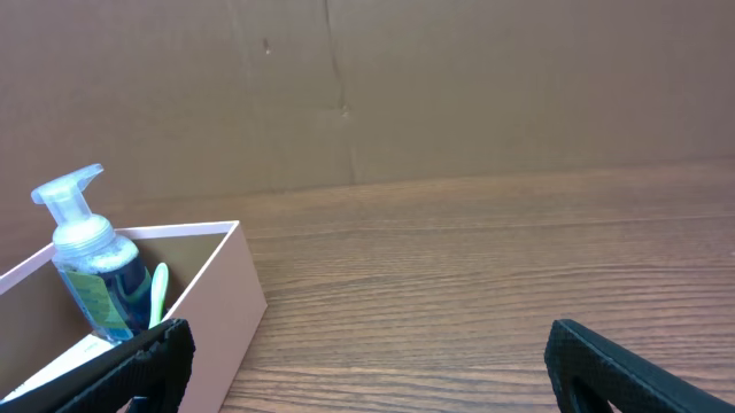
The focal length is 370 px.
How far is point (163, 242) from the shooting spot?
361 mm

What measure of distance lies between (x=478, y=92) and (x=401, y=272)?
312mm

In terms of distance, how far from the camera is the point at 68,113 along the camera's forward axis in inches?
24.91

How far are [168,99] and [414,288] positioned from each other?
0.504 meters

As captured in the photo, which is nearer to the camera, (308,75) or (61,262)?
(61,262)

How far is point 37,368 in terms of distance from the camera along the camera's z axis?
32.9 cm

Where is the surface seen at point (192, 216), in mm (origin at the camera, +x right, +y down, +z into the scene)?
(-287, 19, 620)

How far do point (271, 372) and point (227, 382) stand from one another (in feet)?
0.115

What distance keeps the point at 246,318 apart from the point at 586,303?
1.019 feet

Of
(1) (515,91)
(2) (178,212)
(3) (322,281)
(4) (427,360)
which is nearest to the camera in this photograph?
(4) (427,360)

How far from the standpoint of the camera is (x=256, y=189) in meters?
0.668

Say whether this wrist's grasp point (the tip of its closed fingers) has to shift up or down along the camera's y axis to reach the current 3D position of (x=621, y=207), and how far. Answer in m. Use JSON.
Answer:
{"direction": "up", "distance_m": 0.032}

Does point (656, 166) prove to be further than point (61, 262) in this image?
Yes

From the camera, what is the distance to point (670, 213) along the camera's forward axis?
0.446 m

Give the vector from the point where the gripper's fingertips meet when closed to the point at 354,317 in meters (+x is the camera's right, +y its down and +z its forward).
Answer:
(-0.009, 0.074, 0.265)

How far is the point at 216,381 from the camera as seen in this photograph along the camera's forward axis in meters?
0.285

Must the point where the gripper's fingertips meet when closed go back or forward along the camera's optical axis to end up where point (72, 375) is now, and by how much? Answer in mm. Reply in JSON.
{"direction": "back", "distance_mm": 30}

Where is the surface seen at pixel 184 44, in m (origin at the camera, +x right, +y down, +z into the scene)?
(-0.274, -0.245, 0.564)

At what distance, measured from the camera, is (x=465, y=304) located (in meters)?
0.357

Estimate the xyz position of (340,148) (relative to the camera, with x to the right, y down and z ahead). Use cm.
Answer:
(-3.9, -9.4, 61.9)

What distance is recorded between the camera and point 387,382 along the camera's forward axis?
0.956 ft

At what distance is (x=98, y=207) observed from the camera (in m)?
0.710

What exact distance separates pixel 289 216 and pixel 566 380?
514 millimetres

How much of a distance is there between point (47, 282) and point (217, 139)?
1.132ft

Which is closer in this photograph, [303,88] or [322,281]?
[322,281]

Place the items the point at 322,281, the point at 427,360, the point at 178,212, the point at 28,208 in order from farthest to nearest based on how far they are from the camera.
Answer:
the point at 28,208 > the point at 178,212 > the point at 322,281 > the point at 427,360

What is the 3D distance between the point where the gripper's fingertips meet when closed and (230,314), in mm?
251
